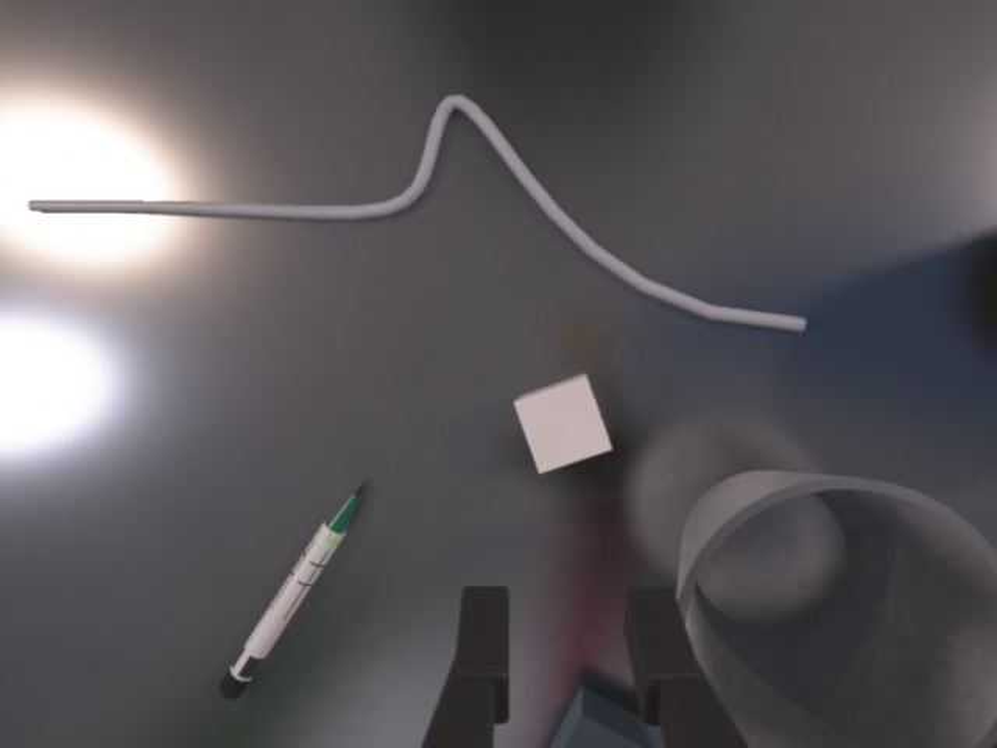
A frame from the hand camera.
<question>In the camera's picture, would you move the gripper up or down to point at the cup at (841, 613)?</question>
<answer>down</answer>
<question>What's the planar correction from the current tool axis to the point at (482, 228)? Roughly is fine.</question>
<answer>2 centimetres to the left; 4 centimetres up</answer>
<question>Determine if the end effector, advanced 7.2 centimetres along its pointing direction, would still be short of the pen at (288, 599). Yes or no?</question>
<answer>yes</answer>
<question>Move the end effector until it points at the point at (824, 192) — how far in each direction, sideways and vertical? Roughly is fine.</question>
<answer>10 centimetres to the right; 5 centimetres up</answer>
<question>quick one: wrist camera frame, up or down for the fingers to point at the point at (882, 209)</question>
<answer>up</answer>
